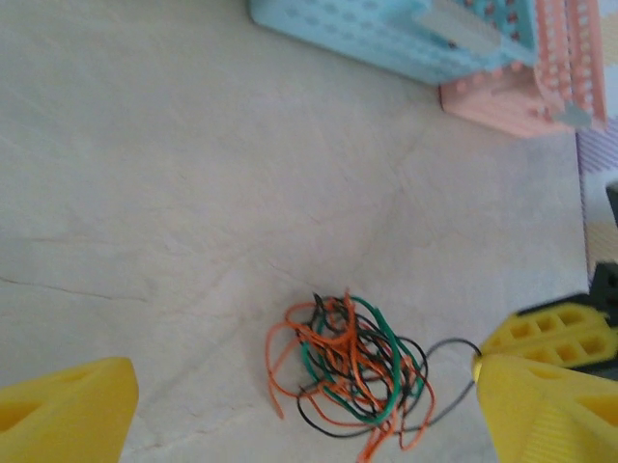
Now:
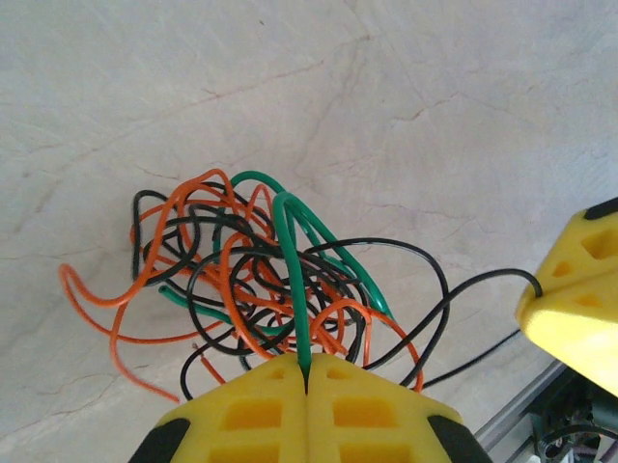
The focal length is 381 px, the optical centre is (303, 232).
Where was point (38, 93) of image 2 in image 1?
[228, 212]
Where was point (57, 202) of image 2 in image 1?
[225, 280]
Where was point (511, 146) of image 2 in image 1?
[487, 270]
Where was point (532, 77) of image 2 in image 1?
[500, 223]
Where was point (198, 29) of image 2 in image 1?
[312, 180]
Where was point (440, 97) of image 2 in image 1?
[443, 233]
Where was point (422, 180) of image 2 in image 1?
[429, 290]
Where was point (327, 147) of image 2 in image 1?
[374, 261]
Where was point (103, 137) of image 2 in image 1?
[255, 242]
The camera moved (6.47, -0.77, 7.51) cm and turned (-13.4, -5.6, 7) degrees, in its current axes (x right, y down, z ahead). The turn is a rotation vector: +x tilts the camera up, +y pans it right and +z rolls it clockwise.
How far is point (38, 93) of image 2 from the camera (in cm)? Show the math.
Same point in image 1: (228, 212)
Lens distortion: small
Corrected for the turn = (228, 212) rotated by (13.4, 5.6, -7) degrees = (257, 128)
Disparity in x = 257 - 38 = 219 px
Pixels from centre = 257 - 303 = -46 px
Depth = (focal length * move right - pixels from centre * move ahead) / disparity = (381 * 6.47 - (-46) * 7.51) / 219 = (2465.07 - (-345.46)) / 219 = 2810.53 / 219 = 12.8 cm
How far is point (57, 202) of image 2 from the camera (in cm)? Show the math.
Same point in image 1: (225, 280)
Lens distortion: small
Corrected for the turn = (225, 280) rotated by (13.4, 5.6, -7) degrees = (264, 197)
Disparity in x = 264 - 57 = 207 px
Pixels from centre = 264 - 303 = -39 px
Depth = (focal length * move right - pixels from centre * move ahead) / disparity = (381 * 6.47 - (-39) * 7.51) / 207 = (2465.07 - (-292.89)) / 207 = 2757.96 / 207 = 13.3 cm
